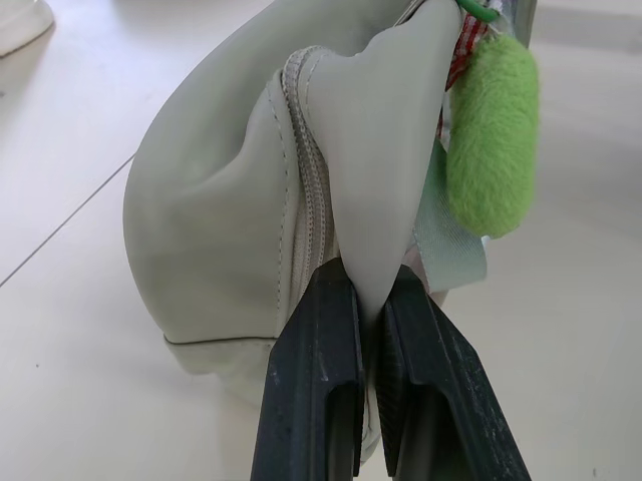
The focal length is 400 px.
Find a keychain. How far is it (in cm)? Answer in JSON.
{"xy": [494, 141], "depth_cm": 9.9}
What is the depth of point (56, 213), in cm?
26.8
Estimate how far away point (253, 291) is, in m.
0.12
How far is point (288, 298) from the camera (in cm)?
11.1
